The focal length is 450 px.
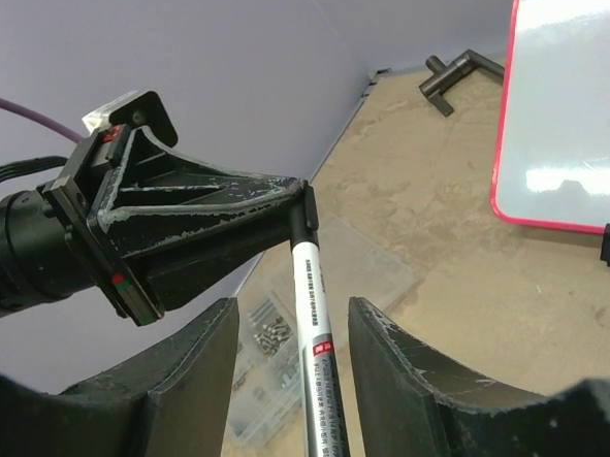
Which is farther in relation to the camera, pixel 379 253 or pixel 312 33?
pixel 312 33

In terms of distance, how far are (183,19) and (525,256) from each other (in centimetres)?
56.8

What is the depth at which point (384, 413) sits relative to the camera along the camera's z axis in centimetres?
7.5

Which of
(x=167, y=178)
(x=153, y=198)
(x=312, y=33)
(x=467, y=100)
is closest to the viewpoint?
(x=153, y=198)

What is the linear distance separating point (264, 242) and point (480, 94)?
1.723 feet

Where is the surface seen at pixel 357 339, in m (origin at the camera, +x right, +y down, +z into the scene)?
(0.013, 0.027, 0.108)

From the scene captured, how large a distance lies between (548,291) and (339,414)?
354mm

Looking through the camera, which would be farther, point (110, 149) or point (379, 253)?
point (379, 253)

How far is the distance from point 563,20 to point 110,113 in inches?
15.13

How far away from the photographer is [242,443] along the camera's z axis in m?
0.486

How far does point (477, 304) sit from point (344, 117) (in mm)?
529

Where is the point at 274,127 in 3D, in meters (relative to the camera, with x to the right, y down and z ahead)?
(-0.054, -0.176, 0.782)

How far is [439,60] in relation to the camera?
26.61 inches

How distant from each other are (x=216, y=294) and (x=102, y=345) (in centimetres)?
19.1

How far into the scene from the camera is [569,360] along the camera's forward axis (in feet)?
1.169

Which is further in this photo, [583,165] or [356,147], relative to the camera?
[356,147]

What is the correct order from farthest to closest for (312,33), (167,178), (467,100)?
1. (312,33)
2. (467,100)
3. (167,178)

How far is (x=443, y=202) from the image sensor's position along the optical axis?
1.779ft

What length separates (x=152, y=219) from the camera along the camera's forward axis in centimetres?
17.8

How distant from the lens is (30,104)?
1.851 ft

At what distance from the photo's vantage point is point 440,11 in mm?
659

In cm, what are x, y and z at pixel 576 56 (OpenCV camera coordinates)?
(23.3, -14.8, 38.6)

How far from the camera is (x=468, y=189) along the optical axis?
20.84 inches
